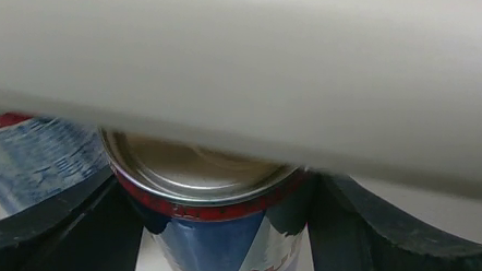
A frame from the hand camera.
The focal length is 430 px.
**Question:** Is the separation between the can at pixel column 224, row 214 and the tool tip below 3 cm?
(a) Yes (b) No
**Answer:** b

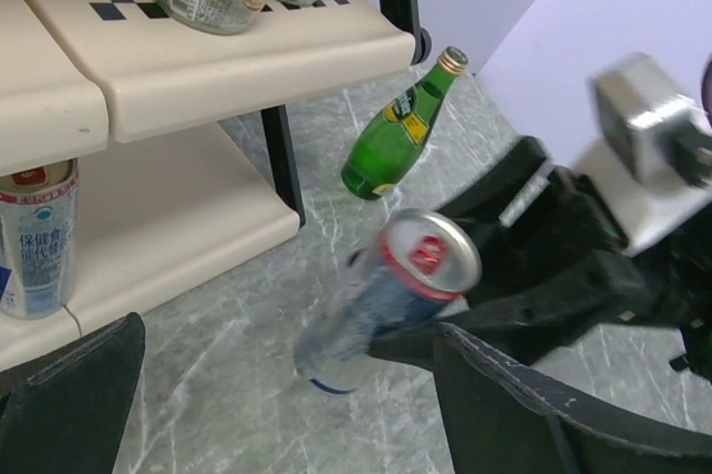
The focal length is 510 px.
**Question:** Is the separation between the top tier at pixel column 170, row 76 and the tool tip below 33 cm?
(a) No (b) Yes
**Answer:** b

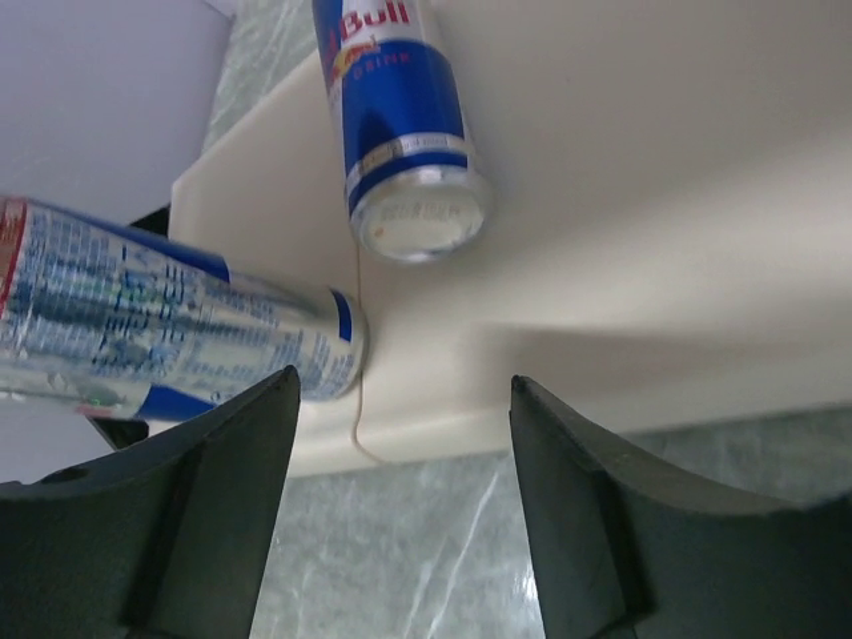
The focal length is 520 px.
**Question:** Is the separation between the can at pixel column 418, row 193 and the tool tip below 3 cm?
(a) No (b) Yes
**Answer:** a

